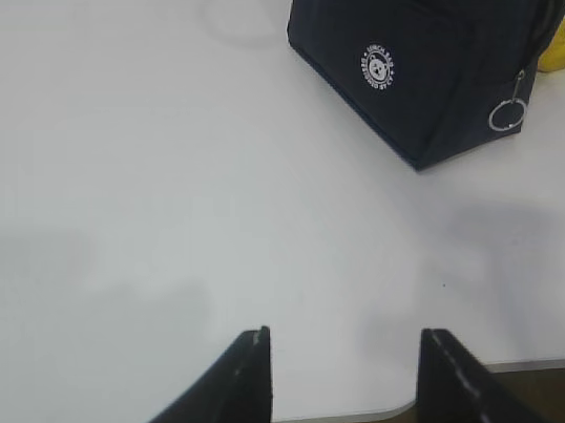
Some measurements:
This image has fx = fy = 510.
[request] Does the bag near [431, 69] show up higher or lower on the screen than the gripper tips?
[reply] higher
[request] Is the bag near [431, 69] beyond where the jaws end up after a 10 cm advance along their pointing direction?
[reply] yes
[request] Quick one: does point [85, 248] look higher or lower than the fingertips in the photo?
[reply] higher
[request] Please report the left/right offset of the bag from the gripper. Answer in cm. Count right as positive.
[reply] 6.1
